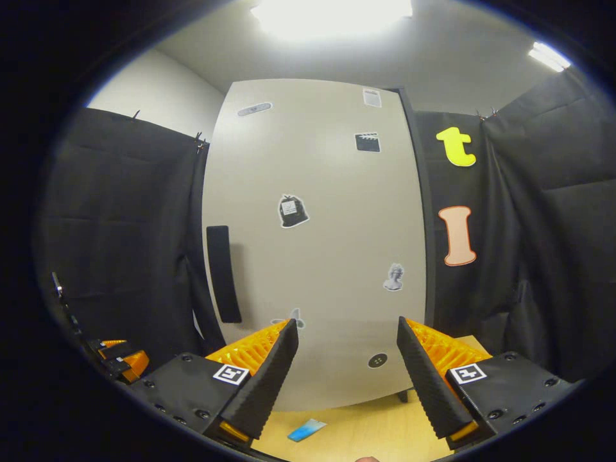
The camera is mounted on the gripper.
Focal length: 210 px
- point 214,169 depth (from camera) (meters): 0.286
- depth of point 457,160 (meters): 0.754
- far object point 442,213 vs point 226,145: point 442,213
- more distant: point 417,154 or point 503,126: point 503,126
- point 353,274 distance from viewpoint (meters): 0.300
- true distance point 226,145 to point 457,160 (meters): 1.003
